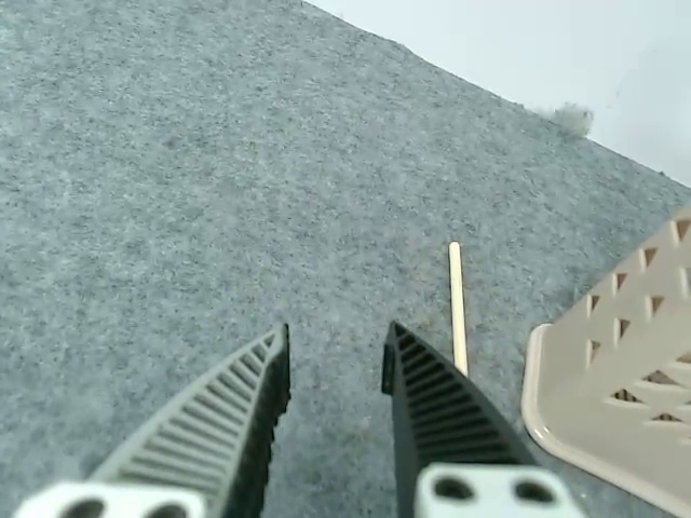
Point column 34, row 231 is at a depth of 9 in.
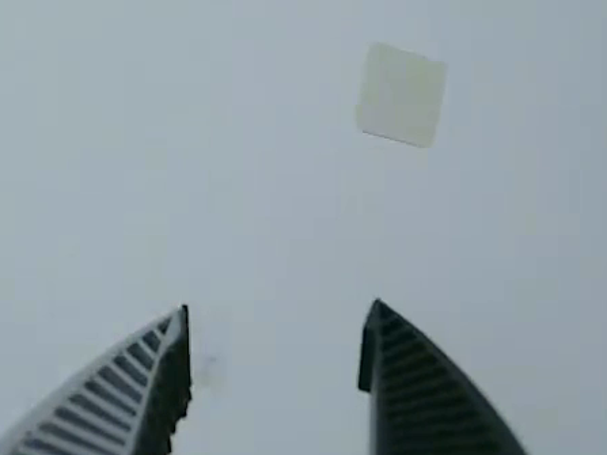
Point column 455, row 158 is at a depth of 16 in.
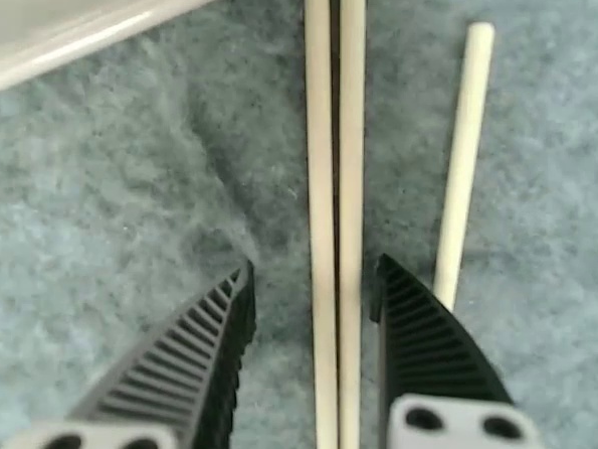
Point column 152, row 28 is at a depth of 4 in.
